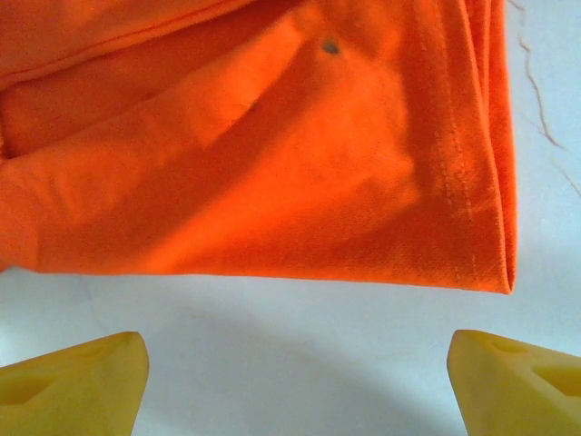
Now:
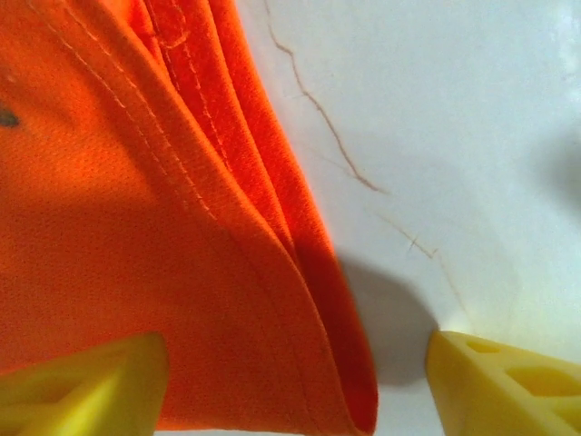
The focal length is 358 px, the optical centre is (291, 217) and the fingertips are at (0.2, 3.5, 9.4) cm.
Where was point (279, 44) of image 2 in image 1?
[521, 44]
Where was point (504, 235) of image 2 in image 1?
out of view
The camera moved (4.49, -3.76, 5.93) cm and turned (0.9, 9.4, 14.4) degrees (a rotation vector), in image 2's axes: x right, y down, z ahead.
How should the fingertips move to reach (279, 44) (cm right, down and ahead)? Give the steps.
In image 1: (521, 44)
Lens distortion: small
With the camera's turn undone = (521, 44) rotated by (-0.9, -9.4, -14.4) degrees = (401, 23)
Disparity in x = 401 - 279 = 122 px
Pixels from centre = 401 - 291 = 110 px
Depth = (focal length × move right - pixels from centre × move ahead) / disparity = (358 × 4.49 - 110 × 5.93) / 122 = (1607.42 - 652.3) / 122 = 955.12 / 122 = 7.8 cm
Right of the camera = (x - centre x) × depth / focal length = (279 - 291) × 7.8 / 358 = -0.3 cm
Down from the camera = (y - centre y) × depth / focal length = (44 - 217) × 7.8 / 358 = -3.8 cm
From the fingertips = (right, down, depth) - fingertips = (-0.3, -3.8, 7.8) - (0.2, 3.5, 9.4) = (-0.5, -7.3, -1.6) cm
Between the fingers? no
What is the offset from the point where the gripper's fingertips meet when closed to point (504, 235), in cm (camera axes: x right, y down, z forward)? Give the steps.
In image 1: out of view, so can't triangulate
Estimated depth ≈ 7.7 cm
Right of the camera = (x - centre x) × depth / focal length = (504 - 291) × 7.7 / 358 = 4.6 cm
Down from the camera = (y - centre y) × depth / focal length = (235 - 217) × 7.7 / 358 = 0.4 cm
From the fingertips = (right, down, depth) - fingertips = (4.6, 0.4, 7.7) - (0.2, 3.5, 9.4) = (4.4, -3.1, -1.7) cm
Between the fingers? no
